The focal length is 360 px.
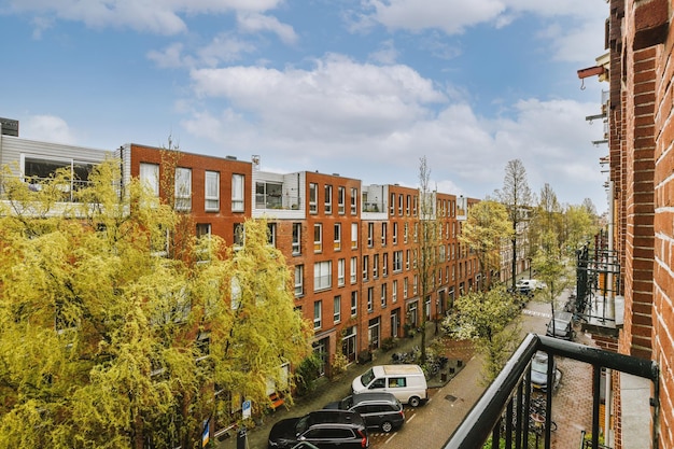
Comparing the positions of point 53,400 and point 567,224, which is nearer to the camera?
point 53,400

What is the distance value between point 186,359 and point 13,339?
11.4 ft

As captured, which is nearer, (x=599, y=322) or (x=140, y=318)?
(x=599, y=322)

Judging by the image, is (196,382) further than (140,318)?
Yes

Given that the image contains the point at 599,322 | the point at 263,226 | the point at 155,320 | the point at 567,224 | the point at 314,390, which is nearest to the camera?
the point at 599,322

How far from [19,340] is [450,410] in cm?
1708

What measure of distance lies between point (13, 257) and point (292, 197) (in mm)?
13523

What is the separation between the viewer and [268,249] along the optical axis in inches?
477

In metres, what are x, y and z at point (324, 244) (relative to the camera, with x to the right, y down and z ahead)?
(-0.73, 1.21, 21.47)

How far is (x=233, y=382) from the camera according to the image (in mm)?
10539

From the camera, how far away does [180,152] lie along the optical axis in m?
14.7

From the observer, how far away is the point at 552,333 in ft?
74.9

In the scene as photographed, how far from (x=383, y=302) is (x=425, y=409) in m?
9.40

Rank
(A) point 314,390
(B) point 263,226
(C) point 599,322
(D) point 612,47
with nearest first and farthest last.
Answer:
(C) point 599,322 < (D) point 612,47 < (B) point 263,226 < (A) point 314,390

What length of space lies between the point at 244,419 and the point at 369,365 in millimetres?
12294

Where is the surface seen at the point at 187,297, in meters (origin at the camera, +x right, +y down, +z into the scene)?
(-4.16, 2.04, 10.14)

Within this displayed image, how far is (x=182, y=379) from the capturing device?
9.12 m

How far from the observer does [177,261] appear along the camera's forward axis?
10.6 meters

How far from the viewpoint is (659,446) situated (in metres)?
1.68

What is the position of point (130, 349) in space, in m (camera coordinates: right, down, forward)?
(-4.52, 2.74, 7.97)

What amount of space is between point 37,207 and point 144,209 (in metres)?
2.37

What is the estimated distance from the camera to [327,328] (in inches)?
844

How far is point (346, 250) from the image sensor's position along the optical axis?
911 inches
